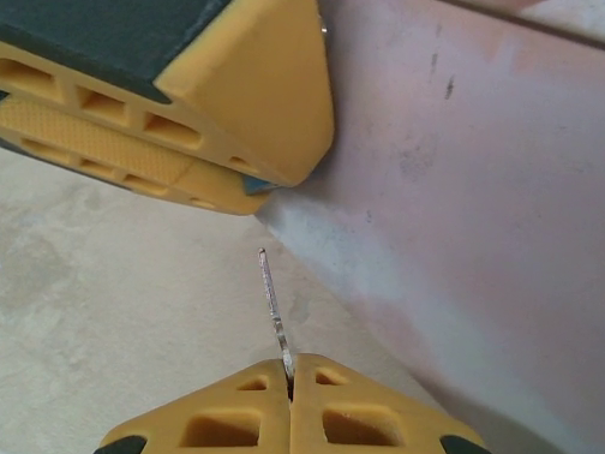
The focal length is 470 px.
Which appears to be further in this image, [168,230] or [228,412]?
[168,230]

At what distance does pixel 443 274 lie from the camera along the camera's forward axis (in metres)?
0.086

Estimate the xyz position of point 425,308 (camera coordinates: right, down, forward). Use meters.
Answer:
(0.023, 0.015, 0.091)

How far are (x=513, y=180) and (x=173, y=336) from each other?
0.180 metres

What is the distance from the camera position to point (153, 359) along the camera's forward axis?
0.692ft

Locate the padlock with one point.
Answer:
(255,181)

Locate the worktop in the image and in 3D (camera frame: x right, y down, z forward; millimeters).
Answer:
[53,311], at (-124, 42, 232)

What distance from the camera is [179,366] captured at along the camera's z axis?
0.682ft

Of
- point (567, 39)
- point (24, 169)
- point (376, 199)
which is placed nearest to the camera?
point (567, 39)

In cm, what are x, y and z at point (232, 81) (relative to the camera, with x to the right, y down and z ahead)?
(-1.1, -2.3, 7.4)

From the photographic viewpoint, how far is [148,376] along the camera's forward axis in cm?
20.7

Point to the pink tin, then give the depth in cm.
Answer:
(485, 189), 7.7 cm

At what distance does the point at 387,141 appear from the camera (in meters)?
0.091

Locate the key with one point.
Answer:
(274, 311)

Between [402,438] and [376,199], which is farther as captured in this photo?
[376,199]

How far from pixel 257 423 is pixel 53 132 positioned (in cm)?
7.1

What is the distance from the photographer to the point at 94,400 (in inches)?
7.99

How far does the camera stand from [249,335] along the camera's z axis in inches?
8.41

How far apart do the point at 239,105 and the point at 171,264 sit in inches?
7.04

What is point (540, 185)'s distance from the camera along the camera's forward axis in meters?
0.069

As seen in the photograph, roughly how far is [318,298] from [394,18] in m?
0.155
